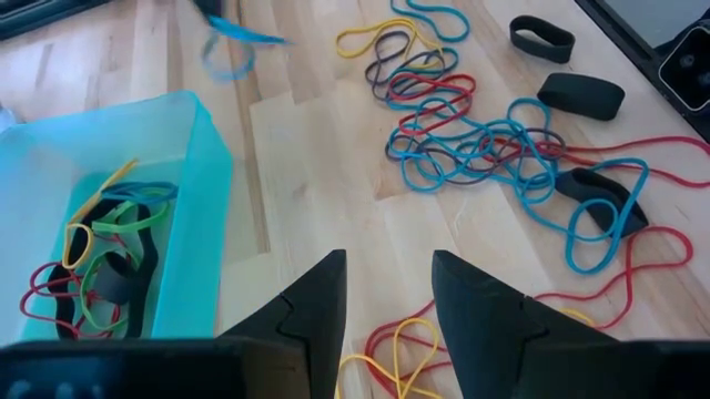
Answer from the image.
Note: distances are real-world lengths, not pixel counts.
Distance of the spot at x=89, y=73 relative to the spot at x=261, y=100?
24.2 cm.

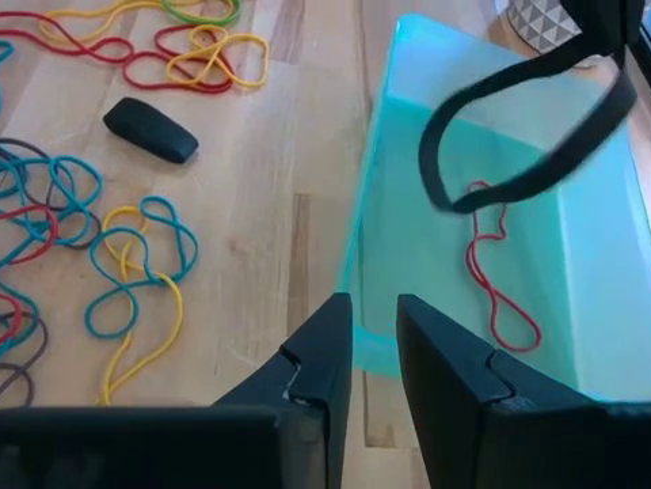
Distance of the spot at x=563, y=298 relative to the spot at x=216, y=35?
33.0 cm.

